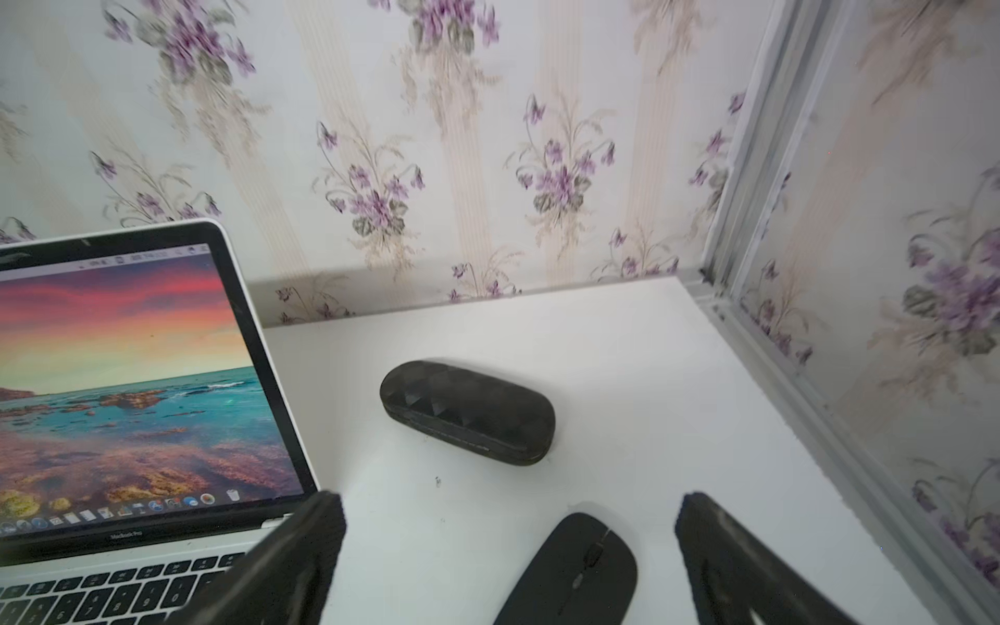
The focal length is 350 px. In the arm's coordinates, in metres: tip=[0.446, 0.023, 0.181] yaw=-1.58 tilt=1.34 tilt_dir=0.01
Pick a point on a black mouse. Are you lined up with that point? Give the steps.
Black mouse: at (574, 567)
Spot straight below the gripper: below the picture
Error right in the picture ≈ 0.028 m
Error up in the picture ≈ 0.030 m
Picture right, in the arm's axes = (cos(yaw), sin(yaw)) = (cos(-1.58), sin(-1.58)) = (-0.009, -1.000)
Picture up, in the arm's axes = (-sin(yaw), cos(yaw)) = (1.000, -0.009)
Move = error right × picture right + error up × picture up = 0.028 × (-0.009, -1.000) + 0.030 × (1.000, -0.009) = (0.030, -0.028) m
Target = tip + move = (0.446, 0.023) + (0.030, -0.028) = (0.476, -0.005) m
Length of the move = √(0.030² + (-0.028)²) = 0.041 m
Lined up (within 0.02 m)? 0.041 ≥ 0.02, so no
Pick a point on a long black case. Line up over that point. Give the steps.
Long black case: at (469, 411)
Spot straight below the gripper: below the picture
Error right in the picture ≈ -0.042 m
Error up in the picture ≈ 0.129 m
Picture right, in the arm's axes = (cos(yaw), sin(yaw)) = (cos(-1.58), sin(-1.58)) = (-0.009, -1.000)
Picture up, in the arm's axes = (-sin(yaw), cos(yaw)) = (1.000, -0.009)
Move = error right × picture right + error up × picture up = -0.042 × (-0.009, -1.000) + 0.129 × (1.000, -0.009) = (0.129, 0.041) m
Target = tip + move = (0.446, 0.023) + (0.129, 0.041) = (0.575, 0.064) m
Length of the move = √(0.129² + 0.041²) = 0.135 m
Lined up before the move (within 0.02 m)? 0.135 ≥ 0.02, so no
